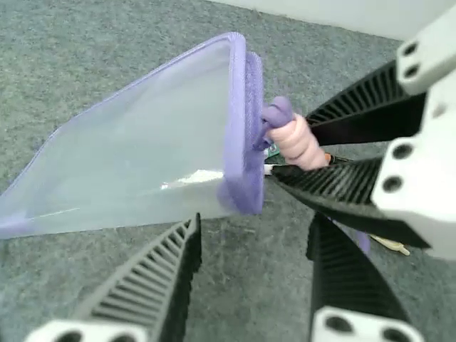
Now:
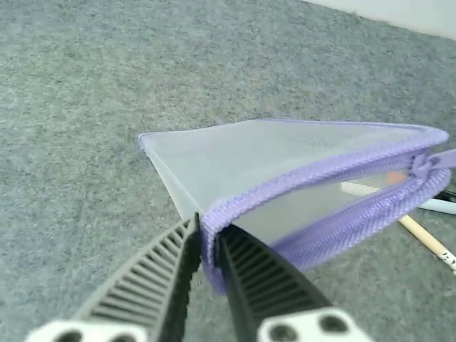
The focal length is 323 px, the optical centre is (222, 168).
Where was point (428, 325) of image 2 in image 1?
hidden
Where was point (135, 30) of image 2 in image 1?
[36, 39]
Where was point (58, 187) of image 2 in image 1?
out of view
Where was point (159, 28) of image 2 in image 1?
[63, 36]
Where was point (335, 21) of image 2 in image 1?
[238, 17]
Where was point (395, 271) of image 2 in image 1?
hidden
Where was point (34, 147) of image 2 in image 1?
out of view
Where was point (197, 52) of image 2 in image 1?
[107, 57]
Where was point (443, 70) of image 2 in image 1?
[338, 54]
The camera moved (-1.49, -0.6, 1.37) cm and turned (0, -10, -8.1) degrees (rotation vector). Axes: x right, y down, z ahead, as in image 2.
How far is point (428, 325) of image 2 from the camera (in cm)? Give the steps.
In image 1: hidden, so can't triangulate
Estimated depth ≈ 28.0 cm
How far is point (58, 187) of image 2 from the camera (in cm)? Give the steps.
In image 1: out of view, so can't triangulate
Estimated depth ≈ 24.1 cm
